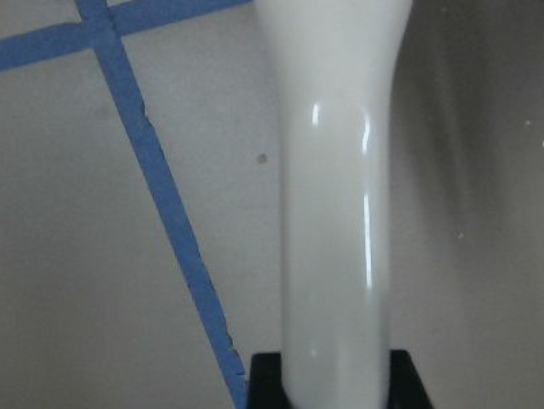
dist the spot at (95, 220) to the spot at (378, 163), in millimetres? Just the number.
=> 144
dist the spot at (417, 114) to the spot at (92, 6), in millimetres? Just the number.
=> 109
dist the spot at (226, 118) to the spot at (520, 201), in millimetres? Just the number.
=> 103
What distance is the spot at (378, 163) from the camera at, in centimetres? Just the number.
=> 12.1
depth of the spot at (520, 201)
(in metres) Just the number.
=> 0.212
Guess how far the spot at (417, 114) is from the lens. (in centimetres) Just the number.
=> 20.1
